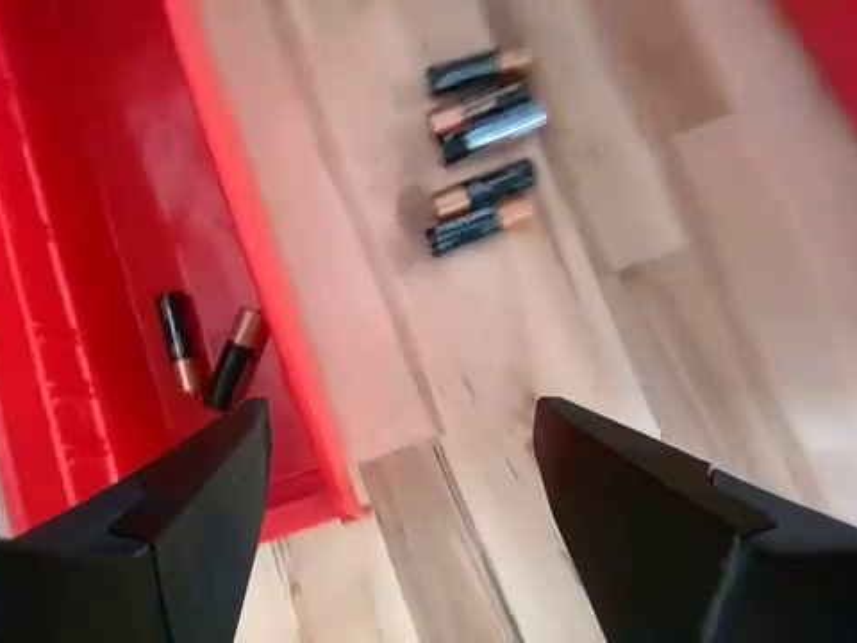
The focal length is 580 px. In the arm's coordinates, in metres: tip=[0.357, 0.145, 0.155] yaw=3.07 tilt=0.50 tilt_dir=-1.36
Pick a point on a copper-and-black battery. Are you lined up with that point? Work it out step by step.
Copper-and-black battery: at (511, 179)
Where the gripper would land: (435, 402)
Offset right in the image ≈ 0.036 m
Offset up in the image ≈ 0.101 m
Image right, in the arm's axes = (cos(yaw), sin(yaw)) = (cos(3.07), sin(3.07)) = (-0.997, 0.072)
Image up, in the arm's axes = (-sin(yaw), cos(yaw)) = (-0.072, -0.997)
Move = offset right × image right + offset up × image up = 0.036 × (-0.997, 0.072) + 0.101 × (-0.072, -0.997) = (-0.043, -0.098) m
Goal = tip + move = (0.357, 0.145) + (-0.043, -0.098) = (0.314, 0.047) m
Distance to move = √((-0.043)² + (-0.098)²) = 0.107 m
Lined up (within 0.02 m)? 0.107 ≥ 0.02, so no
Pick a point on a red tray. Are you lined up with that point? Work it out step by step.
Red tray: at (90, 170)
Where the gripper would land: (435, 402)
Offset right in the image ≈ -0.173 m
Offset up in the image ≈ 0.117 m
Image right, in the arm's axes = (cos(yaw), sin(yaw)) = (cos(3.07), sin(3.07)) = (-0.997, 0.072)
Image up, in the arm's axes = (-sin(yaw), cos(yaw)) = (-0.072, -0.997)
Move = offset right × image right + offset up × image up = -0.173 × (-0.997, 0.072) + 0.117 × (-0.072, -0.997) = (0.164, -0.129) m
Goal = tip + move = (0.357, 0.145) + (0.164, -0.129) = (0.521, 0.016) m
Distance to move = √(0.164² + (-0.129)²) = 0.209 m
Lined up (within 0.02 m)? 0.209 ≥ 0.02, so no
